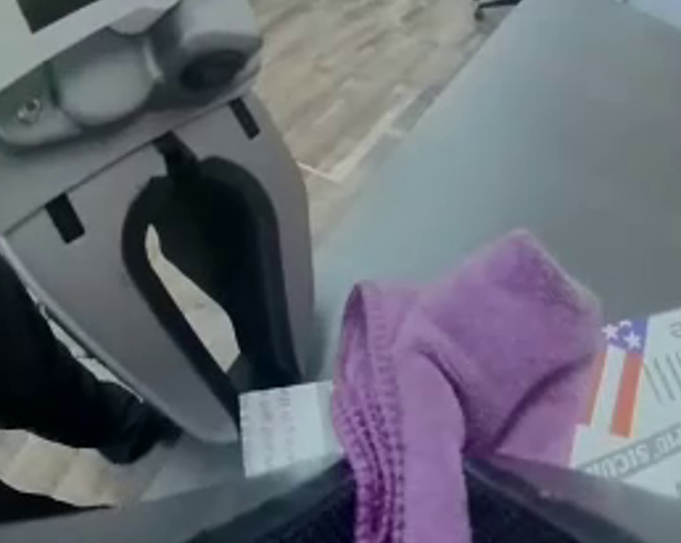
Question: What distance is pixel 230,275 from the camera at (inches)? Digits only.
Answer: 6.2

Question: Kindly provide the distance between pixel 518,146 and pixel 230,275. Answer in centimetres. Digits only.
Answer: 21.7

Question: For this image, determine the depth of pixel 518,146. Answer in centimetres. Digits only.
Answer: 25.8

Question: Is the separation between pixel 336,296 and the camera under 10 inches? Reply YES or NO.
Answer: YES.

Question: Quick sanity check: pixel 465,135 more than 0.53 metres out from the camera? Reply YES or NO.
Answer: NO.

